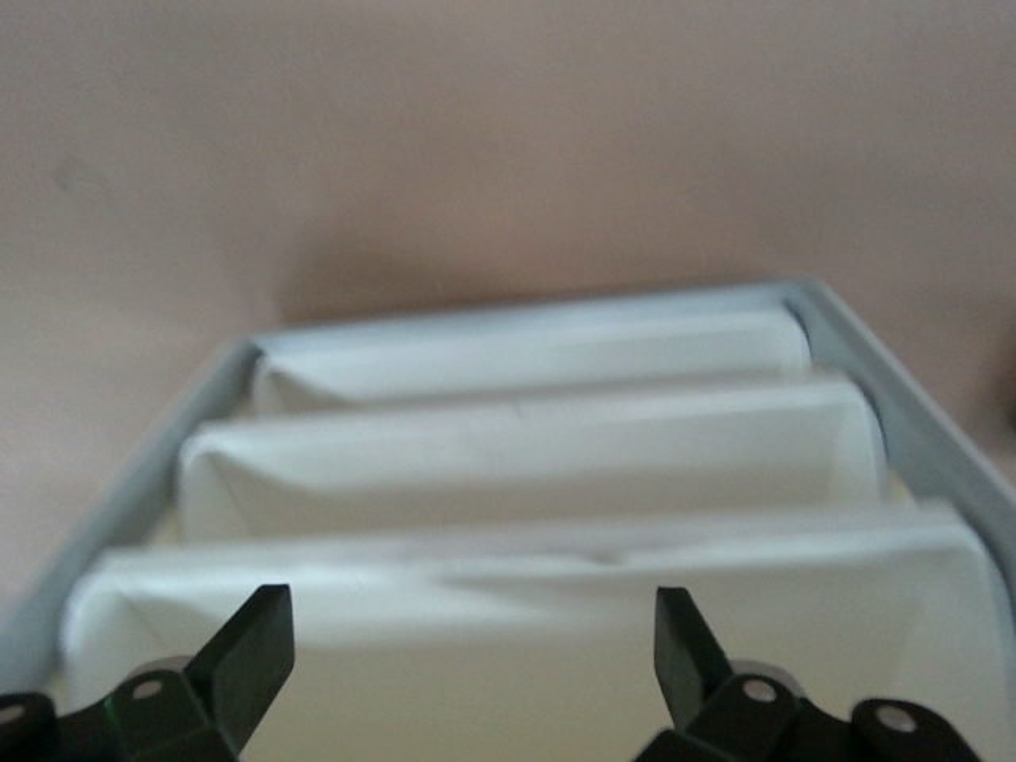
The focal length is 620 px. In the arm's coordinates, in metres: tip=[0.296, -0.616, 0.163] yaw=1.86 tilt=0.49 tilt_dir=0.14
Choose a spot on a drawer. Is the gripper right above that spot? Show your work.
Drawer: at (523, 597)
Spot straight below the gripper: (480, 581)
Error right in the image: about 0.013 m
Error up in the image: about -0.007 m
Image right, in the arm's axes = (cos(yaw), sin(yaw)) = (cos(1.86), sin(1.86)) = (-0.285, 0.958)
Image up, in the arm's axes = (-sin(yaw), cos(yaw)) = (-0.958, -0.285)
Move = error right * image right + error up * image up = 0.013 * (-0.285, 0.958) + (-0.007) * (-0.958, -0.285) = (0.003, 0.014) m
Goal = tip + move = (0.296, -0.616) + (0.003, 0.014) = (0.299, -0.602) m
Distance to move = sqrt(0.003^2 + 0.014^2) = 0.014 m
Lined up (within 0.02 m)? 0.014 < 0.02, so yes
